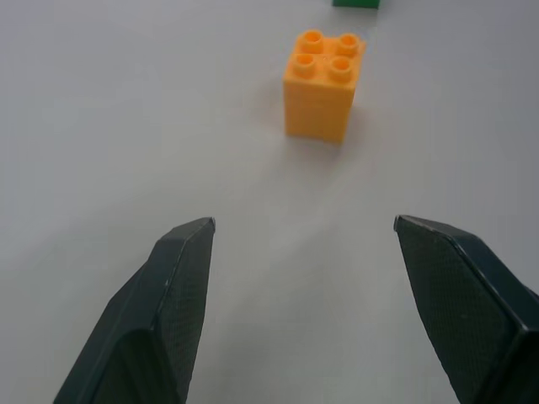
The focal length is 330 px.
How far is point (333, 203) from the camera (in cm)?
14.9
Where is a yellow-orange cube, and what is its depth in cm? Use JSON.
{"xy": [321, 83], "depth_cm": 14.2}
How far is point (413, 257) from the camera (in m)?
0.09
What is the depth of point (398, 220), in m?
0.10
